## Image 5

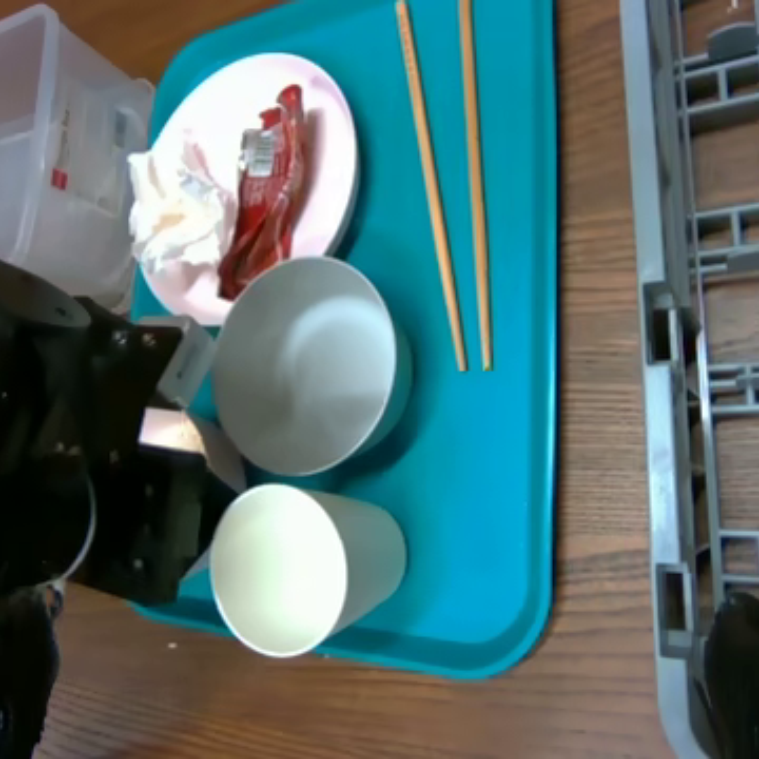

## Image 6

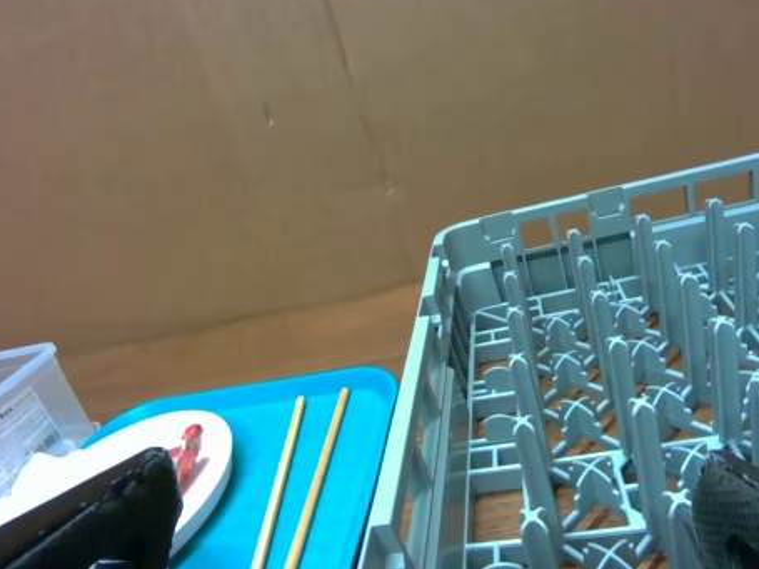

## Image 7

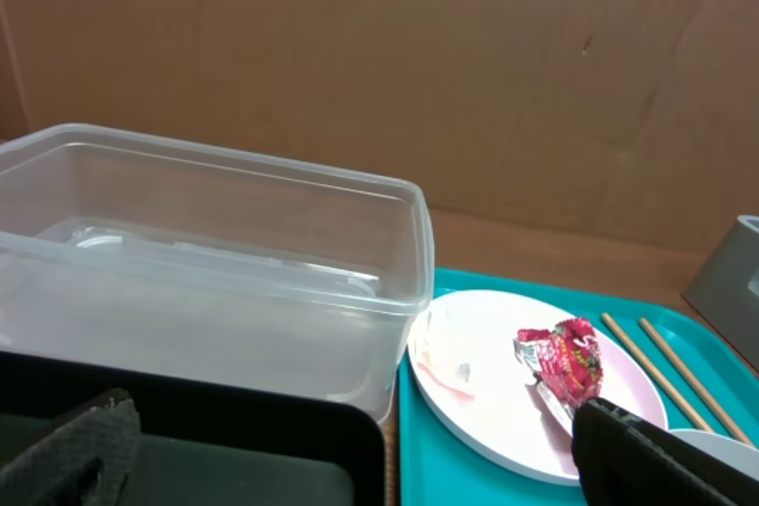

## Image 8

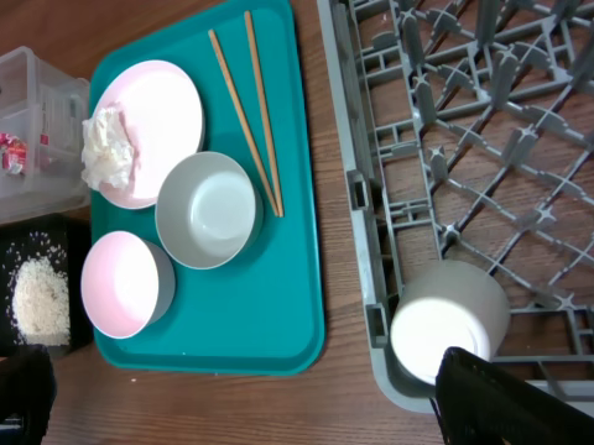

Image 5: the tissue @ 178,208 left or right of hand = left
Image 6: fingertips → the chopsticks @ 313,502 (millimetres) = 295
